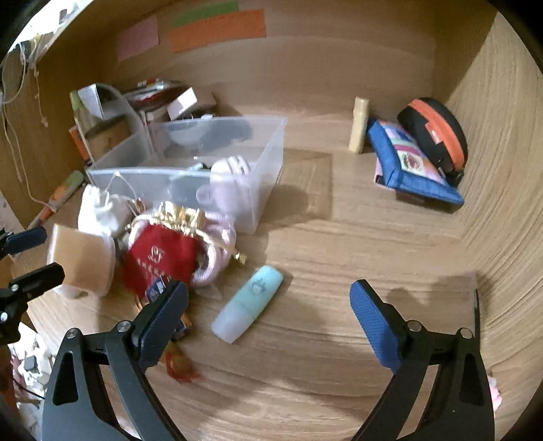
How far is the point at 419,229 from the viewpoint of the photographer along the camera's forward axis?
0.206 meters

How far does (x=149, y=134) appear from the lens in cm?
30.9

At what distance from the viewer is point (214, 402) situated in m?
0.103

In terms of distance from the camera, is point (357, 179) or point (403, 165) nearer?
point (403, 165)

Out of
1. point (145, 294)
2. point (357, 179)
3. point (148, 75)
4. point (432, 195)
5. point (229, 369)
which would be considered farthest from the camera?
point (148, 75)

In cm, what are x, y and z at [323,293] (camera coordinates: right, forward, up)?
(4.6, 16.5, -5.7)

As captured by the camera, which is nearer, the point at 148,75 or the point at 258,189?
the point at 258,189

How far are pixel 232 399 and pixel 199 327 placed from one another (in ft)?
0.206

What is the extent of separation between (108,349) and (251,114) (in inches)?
16.84

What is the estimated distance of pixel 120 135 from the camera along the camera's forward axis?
0.953 ft

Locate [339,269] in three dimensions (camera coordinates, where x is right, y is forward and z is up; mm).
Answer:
(65, 180, -39)

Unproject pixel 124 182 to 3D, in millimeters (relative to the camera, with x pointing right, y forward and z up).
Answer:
(-168, 200, 51)

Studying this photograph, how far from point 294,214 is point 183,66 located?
1.290ft

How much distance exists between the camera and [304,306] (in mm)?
157

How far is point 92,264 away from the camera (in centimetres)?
13.2

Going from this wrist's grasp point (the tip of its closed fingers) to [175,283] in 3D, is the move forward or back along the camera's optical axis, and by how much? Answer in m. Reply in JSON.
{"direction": "back", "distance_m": 0.034}

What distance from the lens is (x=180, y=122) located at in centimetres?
29.6

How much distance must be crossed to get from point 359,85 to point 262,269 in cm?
35.2

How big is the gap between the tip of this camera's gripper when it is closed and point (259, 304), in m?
0.031

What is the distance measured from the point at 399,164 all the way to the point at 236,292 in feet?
0.732

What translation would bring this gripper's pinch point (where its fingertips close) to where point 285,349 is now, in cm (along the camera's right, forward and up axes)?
(1.1, 0.4, -5.4)

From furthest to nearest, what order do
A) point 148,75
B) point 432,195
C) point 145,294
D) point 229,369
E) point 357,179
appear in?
point 148,75
point 357,179
point 432,195
point 145,294
point 229,369

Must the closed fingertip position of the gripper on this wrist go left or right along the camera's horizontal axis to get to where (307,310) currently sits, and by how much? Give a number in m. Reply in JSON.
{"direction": "right", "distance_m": 0.030}

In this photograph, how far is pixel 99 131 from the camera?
256mm

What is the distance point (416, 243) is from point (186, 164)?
364 mm

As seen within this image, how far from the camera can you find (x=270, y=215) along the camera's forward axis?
234 mm

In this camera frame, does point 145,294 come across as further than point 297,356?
Yes
